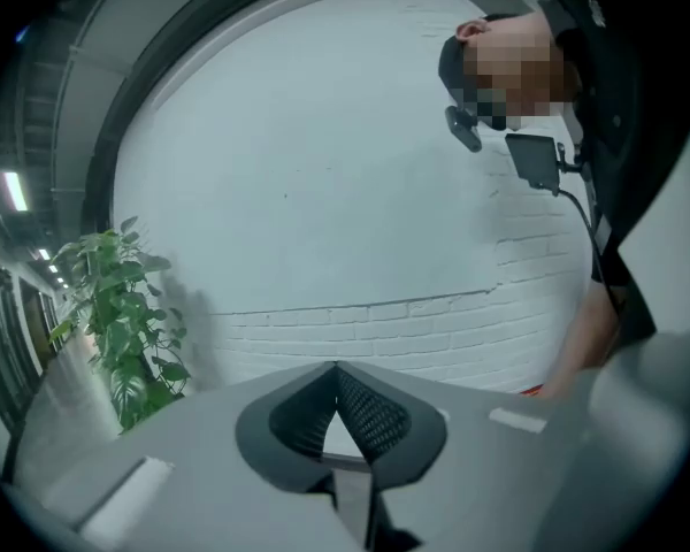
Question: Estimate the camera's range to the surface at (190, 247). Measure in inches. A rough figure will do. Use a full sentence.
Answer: The surface at (190, 247) has a depth from the camera of 26 inches.

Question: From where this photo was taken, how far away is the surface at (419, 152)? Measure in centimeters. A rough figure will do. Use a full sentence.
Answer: Seen from the camera, the surface at (419, 152) lies at a depth of 41 centimeters.

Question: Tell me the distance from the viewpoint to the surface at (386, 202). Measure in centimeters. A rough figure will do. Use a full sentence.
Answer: The surface at (386, 202) sits 45 centimeters from the camera.

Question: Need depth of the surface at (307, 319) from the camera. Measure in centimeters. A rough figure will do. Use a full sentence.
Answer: In this image, the depth of the surface at (307, 319) is roughly 54 centimeters.

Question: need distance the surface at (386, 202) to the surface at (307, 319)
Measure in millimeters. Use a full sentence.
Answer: Measured in 3D, the distance from the surface at (386, 202) to the surface at (307, 319) is 423 millimeters.

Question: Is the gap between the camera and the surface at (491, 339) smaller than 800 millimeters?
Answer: yes

